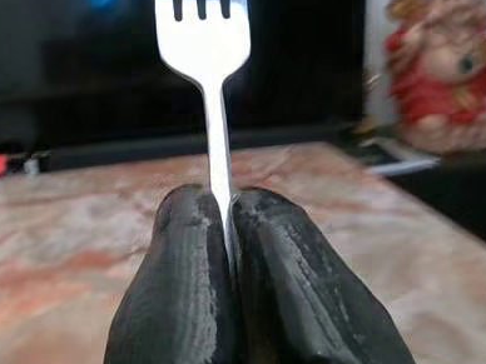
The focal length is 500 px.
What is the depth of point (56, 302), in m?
0.496
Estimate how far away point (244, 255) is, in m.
0.080
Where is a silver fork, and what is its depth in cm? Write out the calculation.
Location: (206, 49)
Edges: (166, 64), (246, 58)
Apparent span = √((246 - 166)² + (64 - 58)²) = 80 px
Physical span ≈ 1.9 cm
Distance from the camera = focal length × physical span / apparent span = 500 × 1.9 / 80 = 11.9 cm
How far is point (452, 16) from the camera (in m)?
1.295
